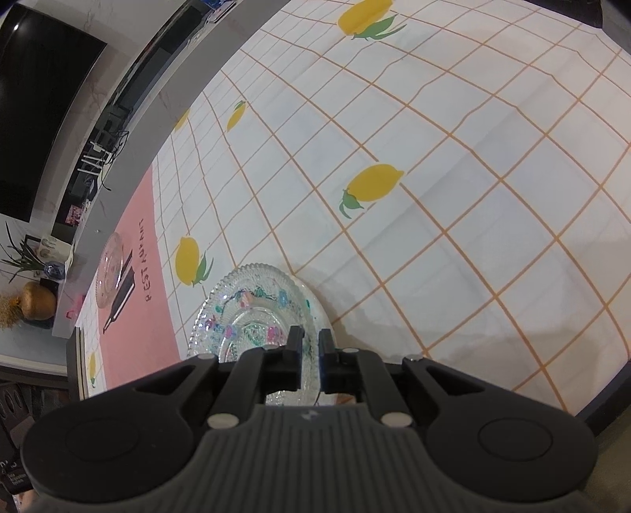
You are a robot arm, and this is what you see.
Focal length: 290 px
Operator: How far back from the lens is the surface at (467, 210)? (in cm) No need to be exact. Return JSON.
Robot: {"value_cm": 16}
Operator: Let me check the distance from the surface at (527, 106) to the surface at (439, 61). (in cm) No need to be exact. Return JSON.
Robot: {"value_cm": 9}
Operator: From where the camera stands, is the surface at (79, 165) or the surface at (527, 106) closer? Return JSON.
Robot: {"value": "surface at (527, 106)"}
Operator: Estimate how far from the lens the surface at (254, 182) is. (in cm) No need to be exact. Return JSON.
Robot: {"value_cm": 28}
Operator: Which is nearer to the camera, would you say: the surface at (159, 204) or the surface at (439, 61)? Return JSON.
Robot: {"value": "surface at (439, 61)"}
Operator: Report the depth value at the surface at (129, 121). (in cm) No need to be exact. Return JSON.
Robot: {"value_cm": 128}
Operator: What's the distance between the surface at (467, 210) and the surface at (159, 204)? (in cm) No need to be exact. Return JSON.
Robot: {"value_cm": 41}
